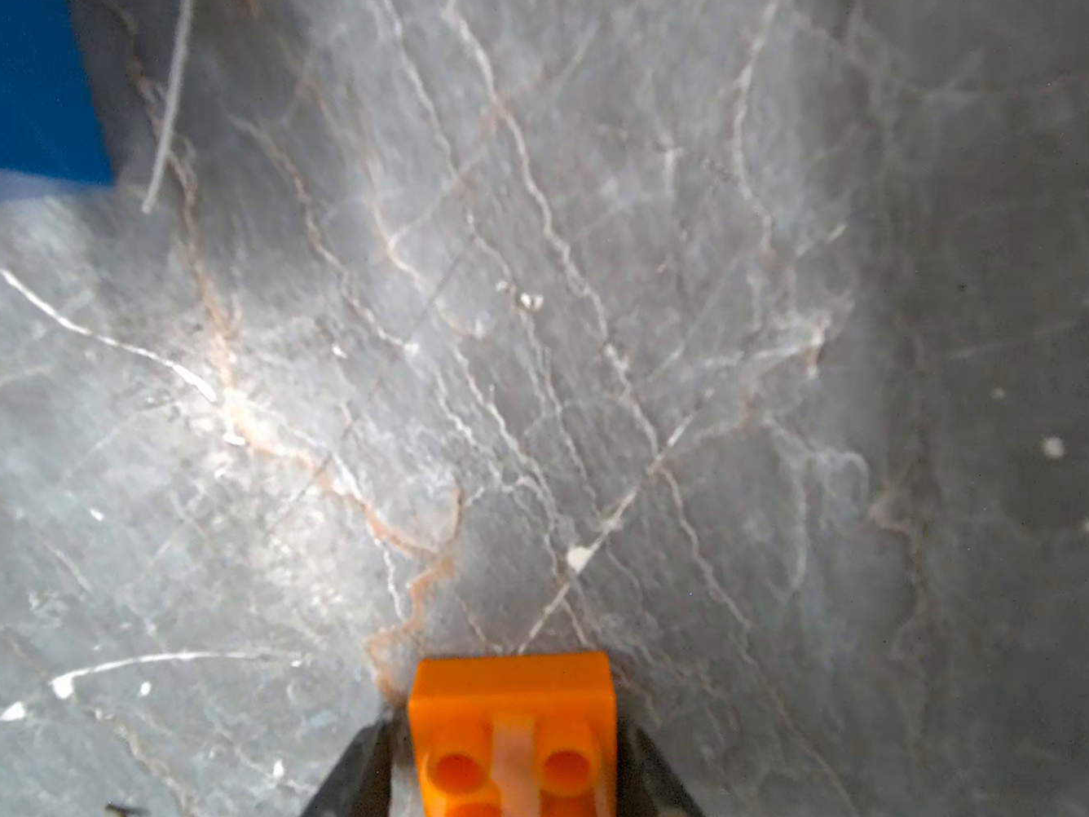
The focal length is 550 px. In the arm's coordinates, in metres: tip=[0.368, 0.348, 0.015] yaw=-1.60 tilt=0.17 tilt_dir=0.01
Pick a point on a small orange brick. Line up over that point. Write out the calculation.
Small orange brick: pixel (518, 796)
Going straight down, the gripper lands at: (512, 754)
Error right in the picture ≈ 0.001 m
Error up in the picture ≈ 0.000 m
Picture right, in the arm's axes = (cos(yaw), sin(yaw)) = (cos(-1.60), sin(-1.60)) = (-0.029, -1.000)
Picture up, in the arm's axes = (-sin(yaw), cos(yaw)) = (1.000, -0.029)
Move = error right * picture right + error up * picture up = 0.001 * (-0.029, -1.000) + 0.000 * (1.000, -0.029) = (0.000, -0.001) m
Target = tip + move = (0.368, 0.348) + (0.000, -0.001) = (0.368, 0.347) m
Length of the move = sqrt(0.000^2 + (-0.001)^2) = 0.001 m
Lined up before moving (within 0.02 m)? 0.001 < 0.02, so yes
